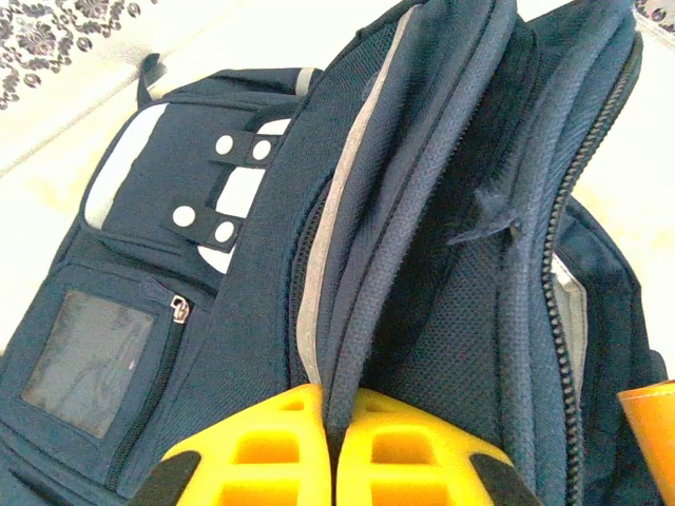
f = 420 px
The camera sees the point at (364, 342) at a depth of 7.2 cm.
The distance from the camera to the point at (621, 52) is 8.2 cm.
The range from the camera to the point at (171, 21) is 43.7 cm.
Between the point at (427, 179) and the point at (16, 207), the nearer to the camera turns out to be the point at (427, 179).
